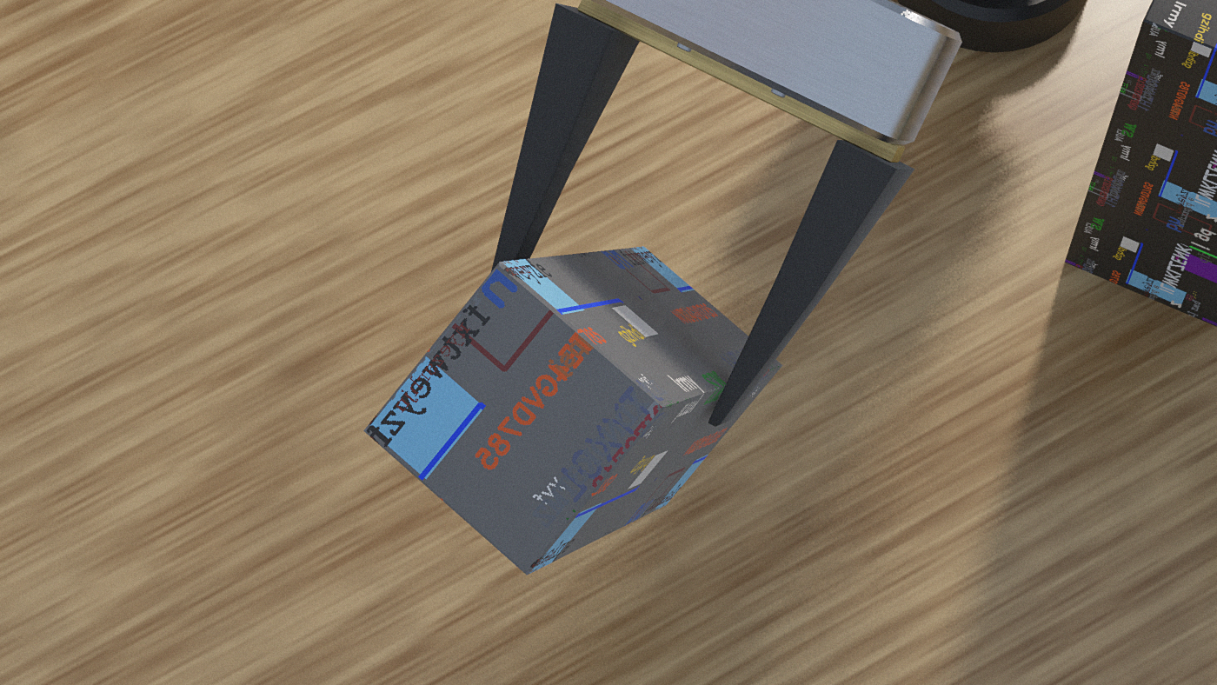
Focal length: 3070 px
Is the point at (685, 23) or is the point at (61, 267) the farther one from the camera?
The point at (61, 267)
Find the depth of the point at (1088, 100).
131.8 centimeters
In this picture, how far from the camera is the box at (566, 400)?
91.9 centimeters
Let me check the distance from the point at (710, 442) to the box at (566, 400).
18.0 centimeters
Say which is nearer to the lens: the point at (575, 73) or the point at (1085, 378).
The point at (575, 73)
What's the as-the-crow-flies distance from the point at (1088, 100) to the point at (575, 73)?
38.7 centimeters
For this image, determine the depth of the point at (673, 461).
103.5 centimeters
